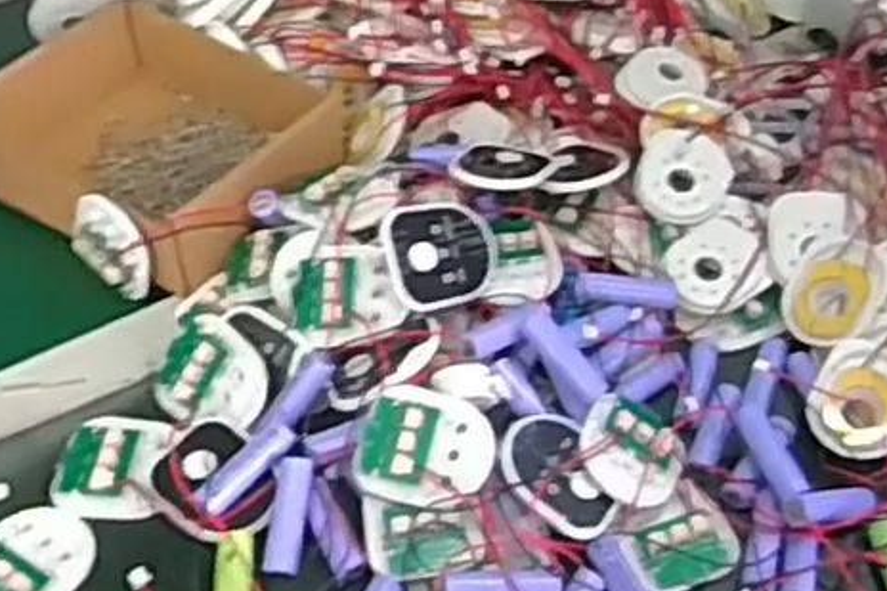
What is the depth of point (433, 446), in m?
0.52
